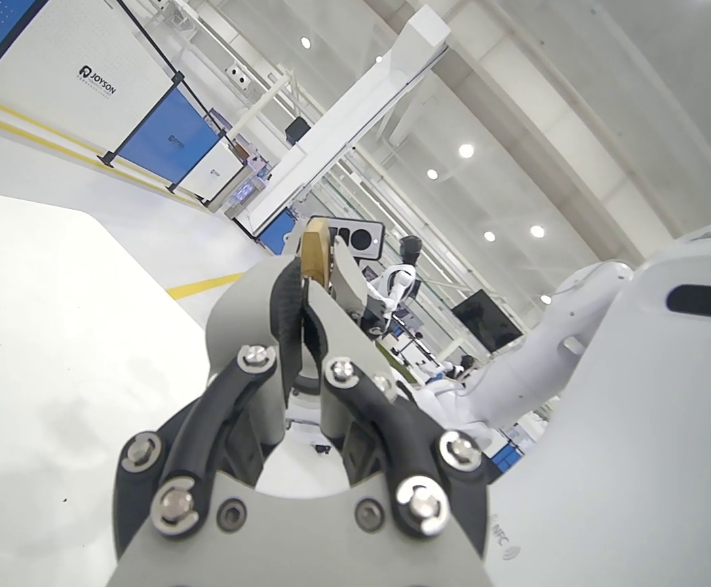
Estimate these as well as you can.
**How far are the key at 311,258 and pixel 314,491 from each other (feet)?**
6.4 feet

**Of the two, the key at 311,258 and pixel 314,491, which one is farther back?**
pixel 314,491

**So how far away from us is pixel 648,230 in this picture (feet)?**
13.2 feet

**Estimate the camera's range to pixel 406,150. Report lengths in feet.**
19.9 feet

**camera to pixel 187,198 distance pls
Report lengths in feet.**
14.4 feet

**Compute the norm of the vector from pixel 478,142 to pixel 406,150. Report lengths in feet.**
5.2 feet

**Estimate how far from the lens pixel 516,372 is. Report lengths in feet.**
1.6 feet

